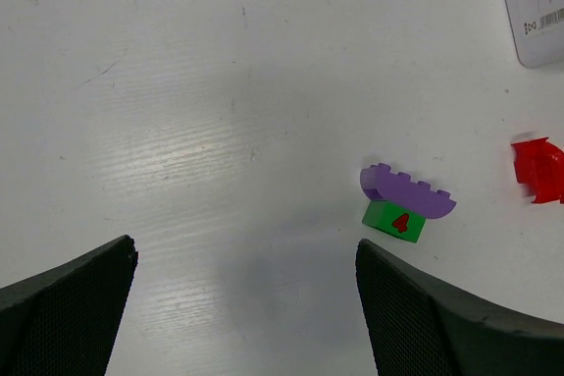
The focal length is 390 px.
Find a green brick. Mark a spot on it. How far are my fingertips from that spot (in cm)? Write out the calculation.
Where the fingertips would meet: at (243, 244), depth: about 14.9 cm
Green brick: at (383, 213), depth: about 26.5 cm
Forward = object depth - fingertip depth = 26.5 - 14.9 = 11.6 cm
Right of the fingertips: about 9.2 cm
Down from the fingertips: about -0.7 cm
Straight-line distance = sqrt(forward^2 + right^2 + down^2) = sqrt(11.6^2 + 9.2^2 + (-0.7)^2) = 14.8 cm
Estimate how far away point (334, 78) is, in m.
0.292
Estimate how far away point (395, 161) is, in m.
0.296
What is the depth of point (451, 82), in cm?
29.6
